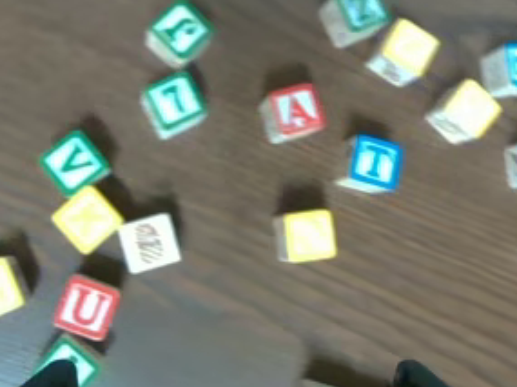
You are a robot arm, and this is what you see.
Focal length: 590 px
Prompt: If a gripper meant to grasp the leftmost of the yellow cube at (86, 218) or the yellow-topped cube at (399, 59) in the image slipped onto the other one, which did it end up grasping?
Response: the yellow-topped cube

Prompt: If the image is revealed gradually from the bottom up, which of the yellow cube at (86, 218) or the block at (465, 113) appears last?
Response: the block

Prompt: Suppose the image were accidentally flipped horizontally. Would the block at (465, 113) then show up to the left or right of the yellow-faced cube at (303, 229)?
Response: left

Prompt: Horizontally in the camera view, the space between the yellow cube at (86, 218) and the yellow-topped cube at (399, 59) lies on which side of the yellow-topped cube at (399, 59), right or left?
Response: left

Prompt: Which side edge of the image, right or left, would the block at (465, 113) reach first if pushed sideways along the shortest route out?
Response: right

